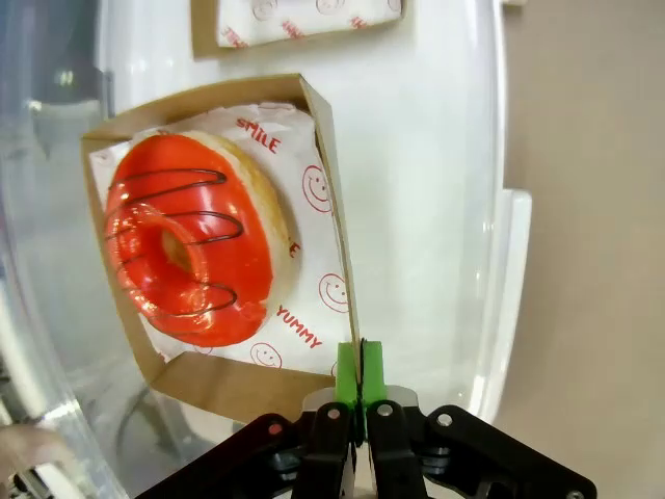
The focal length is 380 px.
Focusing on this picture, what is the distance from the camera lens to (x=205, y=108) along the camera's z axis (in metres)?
0.128

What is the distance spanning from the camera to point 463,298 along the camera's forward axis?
0.713 feet

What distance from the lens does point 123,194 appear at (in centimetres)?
12.7

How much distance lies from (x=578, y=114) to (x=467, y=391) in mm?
185

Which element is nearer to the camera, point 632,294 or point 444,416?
point 444,416

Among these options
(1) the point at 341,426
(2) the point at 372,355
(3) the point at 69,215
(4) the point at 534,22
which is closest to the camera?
(1) the point at 341,426

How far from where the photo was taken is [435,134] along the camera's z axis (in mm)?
196

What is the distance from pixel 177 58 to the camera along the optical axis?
23.7 cm

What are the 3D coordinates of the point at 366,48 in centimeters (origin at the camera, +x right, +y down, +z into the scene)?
(1.9, -11.9, 19.4)

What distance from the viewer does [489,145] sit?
185 mm

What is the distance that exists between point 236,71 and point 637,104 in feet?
0.832

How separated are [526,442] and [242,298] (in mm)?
250

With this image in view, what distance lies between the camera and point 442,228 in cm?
21.0

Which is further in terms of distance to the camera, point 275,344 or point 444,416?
point 275,344

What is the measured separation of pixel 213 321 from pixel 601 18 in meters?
0.256

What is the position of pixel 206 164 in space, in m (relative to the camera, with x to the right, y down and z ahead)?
(-0.041, -0.029, 0.116)

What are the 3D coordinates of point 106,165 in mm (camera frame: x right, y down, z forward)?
(-104, -41, 149)

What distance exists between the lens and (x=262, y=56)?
0.709 feet

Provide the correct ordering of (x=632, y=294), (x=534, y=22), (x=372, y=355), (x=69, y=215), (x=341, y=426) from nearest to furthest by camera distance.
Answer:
(x=341, y=426) → (x=372, y=355) → (x=534, y=22) → (x=632, y=294) → (x=69, y=215)

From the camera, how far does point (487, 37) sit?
16.5 centimetres

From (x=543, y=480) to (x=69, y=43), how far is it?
0.355 meters

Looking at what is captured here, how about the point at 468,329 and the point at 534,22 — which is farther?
the point at 468,329

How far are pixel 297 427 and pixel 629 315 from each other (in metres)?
0.223
